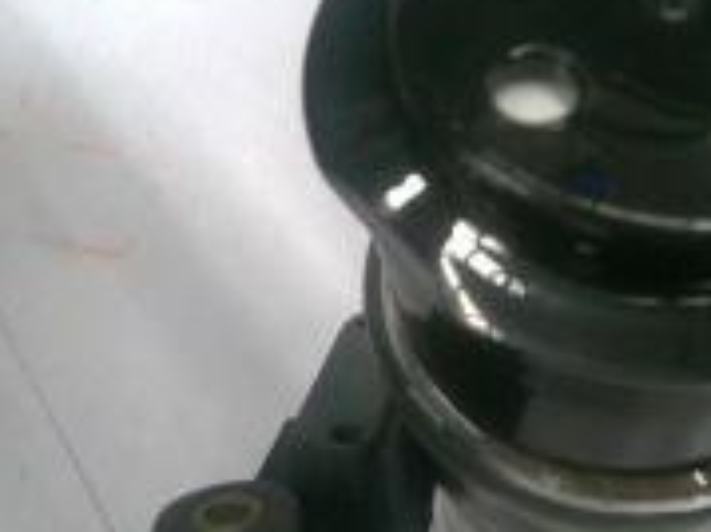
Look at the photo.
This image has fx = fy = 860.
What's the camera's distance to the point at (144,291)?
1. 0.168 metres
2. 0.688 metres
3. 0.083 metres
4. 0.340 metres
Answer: 1
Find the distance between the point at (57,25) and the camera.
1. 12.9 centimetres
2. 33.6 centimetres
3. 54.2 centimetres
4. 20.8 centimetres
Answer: 4
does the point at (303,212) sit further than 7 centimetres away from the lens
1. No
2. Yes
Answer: 2
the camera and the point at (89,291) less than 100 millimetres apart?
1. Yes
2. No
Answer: 2
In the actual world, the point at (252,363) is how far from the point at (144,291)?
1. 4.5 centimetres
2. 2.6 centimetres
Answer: 2
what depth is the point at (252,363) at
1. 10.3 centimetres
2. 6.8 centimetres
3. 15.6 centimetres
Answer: 3
